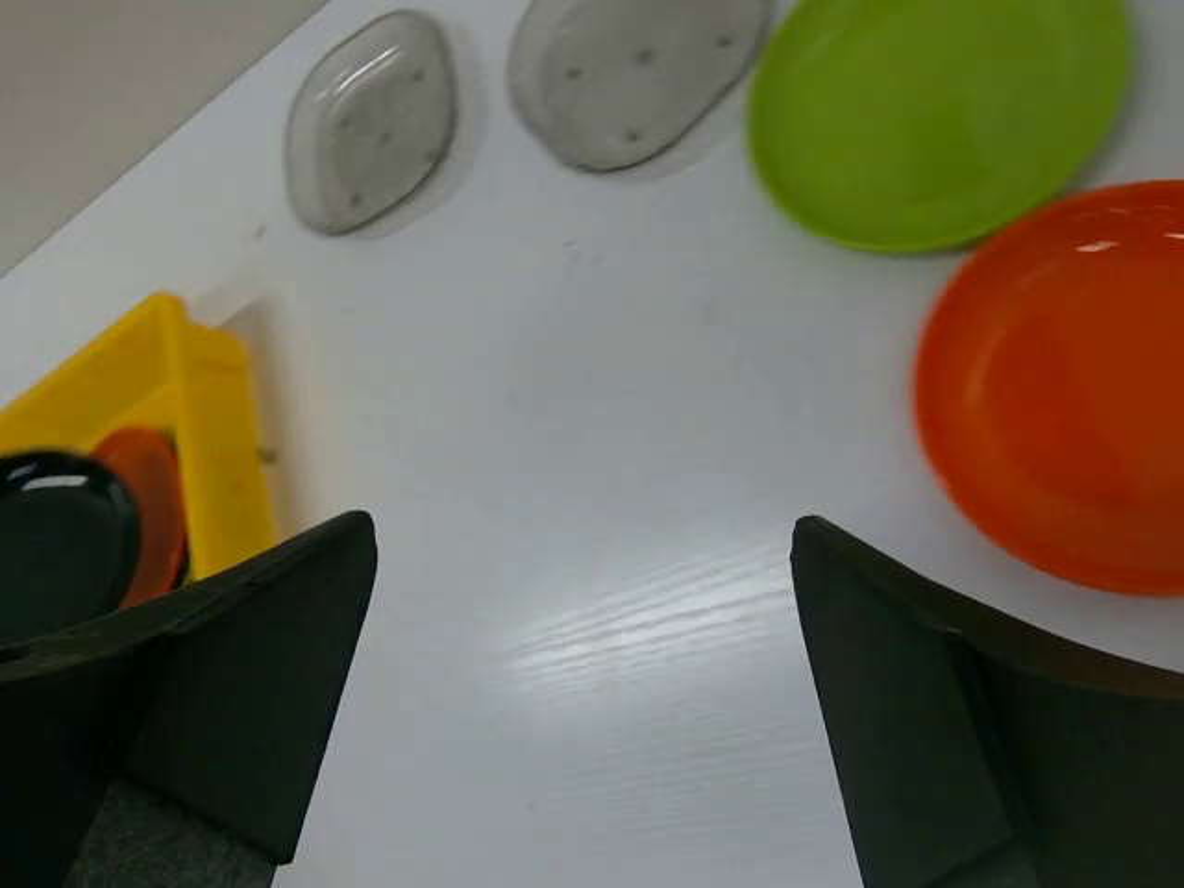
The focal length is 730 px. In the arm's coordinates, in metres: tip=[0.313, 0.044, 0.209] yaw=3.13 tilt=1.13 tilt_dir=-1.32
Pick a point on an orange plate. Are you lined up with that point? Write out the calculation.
Orange plate: pixel (1049, 361)
Going straight down, the gripper lands at: (813, 558)
Error right in the image ≈ 0.096 m
Error up in the image ≈ 0.075 m
Image right, in the arm's axes = (cos(yaw), sin(yaw)) = (cos(3.13), sin(3.13)) = (-1.000, 0.012)
Image up, in the arm's axes = (-sin(yaw), cos(yaw)) = (-0.012, -1.000)
Move = error right × image right + error up × image up = 0.096 × (-1.000, 0.012) + 0.075 × (-0.012, -1.000) = (-0.097, -0.074) m
Target = tip + move = (0.313, 0.044) + (-0.097, -0.074) = (0.216, -0.030) m
Distance to move = √((-0.097)² + (-0.074)²) = 0.122 m
Lined up (within 0.02 m)? 0.122 ≥ 0.02, so no
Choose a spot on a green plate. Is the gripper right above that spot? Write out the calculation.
Green plate: pixel (914, 124)
Going straight down, the gripper lands at: (813, 558)
Error right in the image ≈ 0.056 m
Error up in the image ≈ 0.189 m
Image right, in the arm's axes = (cos(yaw), sin(yaw)) = (cos(3.13), sin(3.13)) = (-1.000, 0.012)
Image up, in the arm's axes = (-sin(yaw), cos(yaw)) = (-0.012, -1.000)
Move = error right × image right + error up × image up = 0.056 × (-1.000, 0.012) + 0.189 × (-0.012, -1.000) = (-0.058, -0.188) m
Target = tip + move = (0.313, 0.044) + (-0.058, -0.188) = (0.255, -0.144) m
Distance to move = √((-0.058)² + (-0.188)²) = 0.197 m
Lined up (within 0.02 m)? 0.197 ≥ 0.02, so no
